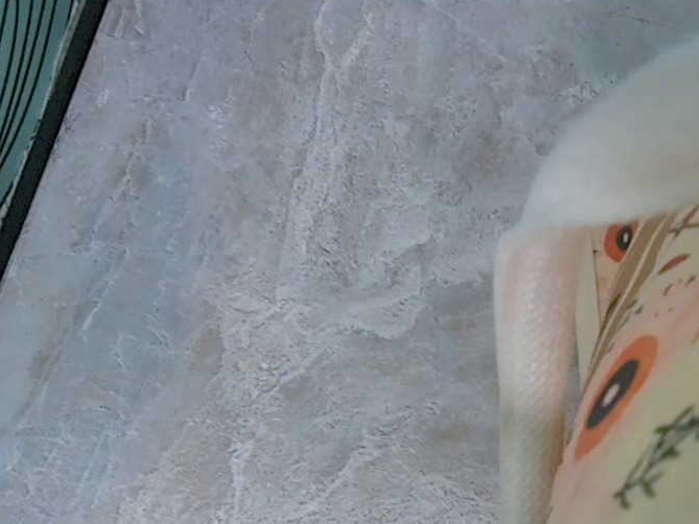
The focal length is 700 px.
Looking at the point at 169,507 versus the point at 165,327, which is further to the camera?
the point at 165,327

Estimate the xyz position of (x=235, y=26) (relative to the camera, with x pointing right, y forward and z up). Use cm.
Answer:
(-5.3, 46.8, 11.8)

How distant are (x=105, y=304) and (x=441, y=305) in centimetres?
16.2

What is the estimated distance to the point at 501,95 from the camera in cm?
41.2

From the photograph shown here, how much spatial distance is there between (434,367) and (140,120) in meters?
0.21

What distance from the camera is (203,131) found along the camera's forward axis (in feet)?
1.44

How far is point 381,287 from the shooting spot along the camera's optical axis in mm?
375

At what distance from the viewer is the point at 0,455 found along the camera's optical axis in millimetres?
380

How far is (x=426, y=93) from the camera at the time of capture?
42.3 cm

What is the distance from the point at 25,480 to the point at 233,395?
0.308ft

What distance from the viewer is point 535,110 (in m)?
0.40

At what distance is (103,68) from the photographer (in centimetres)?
47.1

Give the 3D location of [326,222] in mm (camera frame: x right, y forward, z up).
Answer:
(-7, 399, 17)

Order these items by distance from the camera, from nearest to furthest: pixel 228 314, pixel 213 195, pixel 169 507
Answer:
pixel 169 507 < pixel 228 314 < pixel 213 195

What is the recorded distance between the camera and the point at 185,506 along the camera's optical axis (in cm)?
34.8

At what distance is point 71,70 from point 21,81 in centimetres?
5.1

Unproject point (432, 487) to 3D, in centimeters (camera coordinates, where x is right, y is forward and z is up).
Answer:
(3.6, 32.2, -9.7)

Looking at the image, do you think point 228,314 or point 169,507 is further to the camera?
point 228,314

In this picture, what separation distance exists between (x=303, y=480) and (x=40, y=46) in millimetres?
322

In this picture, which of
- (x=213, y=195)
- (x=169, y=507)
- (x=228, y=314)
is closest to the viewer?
(x=169, y=507)

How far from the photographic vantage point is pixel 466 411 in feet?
1.10

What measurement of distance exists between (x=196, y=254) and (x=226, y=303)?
0.03 m
